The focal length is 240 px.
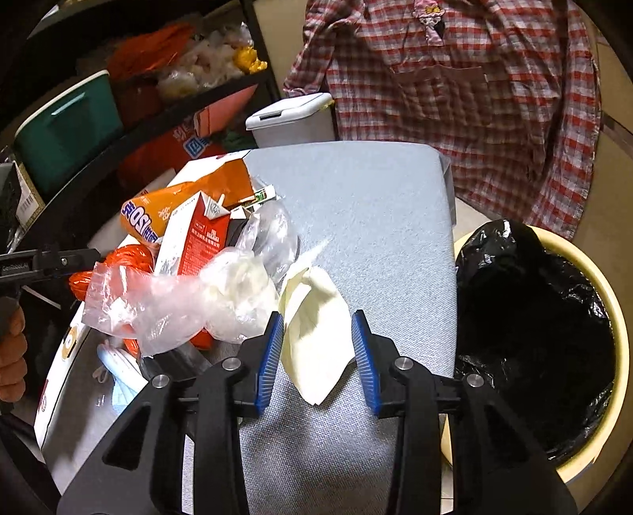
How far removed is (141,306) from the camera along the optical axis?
0.315 ft

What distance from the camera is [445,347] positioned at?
13.0cm

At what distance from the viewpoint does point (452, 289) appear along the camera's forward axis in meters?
0.156

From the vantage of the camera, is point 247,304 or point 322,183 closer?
point 247,304

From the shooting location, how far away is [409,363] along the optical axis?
75mm

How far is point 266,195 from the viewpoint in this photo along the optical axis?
0.276 m

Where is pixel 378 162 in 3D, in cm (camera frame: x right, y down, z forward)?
(8.3, -12.9, 29.9)

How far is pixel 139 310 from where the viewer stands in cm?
9.4

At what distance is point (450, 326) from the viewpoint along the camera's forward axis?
0.139 metres

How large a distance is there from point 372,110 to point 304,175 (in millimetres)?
520

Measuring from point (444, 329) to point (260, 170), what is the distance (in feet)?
1.089

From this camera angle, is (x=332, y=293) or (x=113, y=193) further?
(x=113, y=193)

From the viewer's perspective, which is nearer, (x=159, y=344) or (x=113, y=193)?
(x=159, y=344)

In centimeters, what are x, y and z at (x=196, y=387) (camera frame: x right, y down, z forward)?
(-4.2, 4.4, 6.9)

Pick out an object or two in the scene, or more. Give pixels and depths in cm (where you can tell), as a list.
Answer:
- wrapper (178, 202): 20.1 cm
- black liner (546, 337)
- folded cream paper (317, 329): 14.2 cm
- plaid shirt (455, 87): 41.9 cm
- clear plastic bag (178, 301)
- carton (198, 234): 16.6 cm

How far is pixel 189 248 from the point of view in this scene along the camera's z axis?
6.10 inches

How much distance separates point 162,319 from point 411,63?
0.744 metres

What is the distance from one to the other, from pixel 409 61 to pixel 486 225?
585 millimetres
